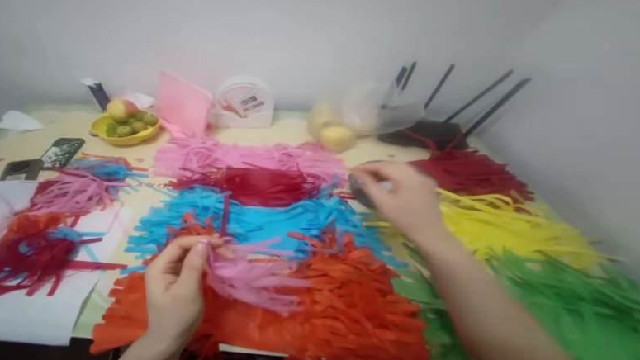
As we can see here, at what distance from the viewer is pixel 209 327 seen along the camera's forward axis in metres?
0.339

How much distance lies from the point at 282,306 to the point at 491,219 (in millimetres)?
466

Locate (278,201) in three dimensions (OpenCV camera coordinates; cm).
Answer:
(-8.4, 6.0, 54.4)

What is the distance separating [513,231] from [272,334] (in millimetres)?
505

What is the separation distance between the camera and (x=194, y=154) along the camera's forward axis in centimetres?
58.5

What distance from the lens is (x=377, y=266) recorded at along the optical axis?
1.535 feet

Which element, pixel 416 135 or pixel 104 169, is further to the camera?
pixel 416 135

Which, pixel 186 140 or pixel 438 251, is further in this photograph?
pixel 186 140

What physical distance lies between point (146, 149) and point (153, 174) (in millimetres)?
145

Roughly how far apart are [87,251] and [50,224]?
3.88 inches

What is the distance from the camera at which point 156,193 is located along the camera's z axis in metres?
0.511

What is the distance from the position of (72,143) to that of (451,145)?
1.029 m

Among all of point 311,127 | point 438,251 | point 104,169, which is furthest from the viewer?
point 311,127

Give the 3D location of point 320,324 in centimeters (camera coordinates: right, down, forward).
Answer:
(-0.2, 27.0, 39.2)

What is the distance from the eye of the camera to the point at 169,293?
0.201m

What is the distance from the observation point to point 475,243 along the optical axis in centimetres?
56.6

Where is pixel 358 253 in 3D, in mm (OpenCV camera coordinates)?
(59, 162, 481)

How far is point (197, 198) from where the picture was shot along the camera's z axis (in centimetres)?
47.9

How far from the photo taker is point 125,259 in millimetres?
382

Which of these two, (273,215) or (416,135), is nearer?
(273,215)

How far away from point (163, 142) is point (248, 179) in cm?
31.3

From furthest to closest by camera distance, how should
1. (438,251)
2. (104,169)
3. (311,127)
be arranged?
(311,127) > (104,169) > (438,251)

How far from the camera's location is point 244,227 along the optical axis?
1.585 feet
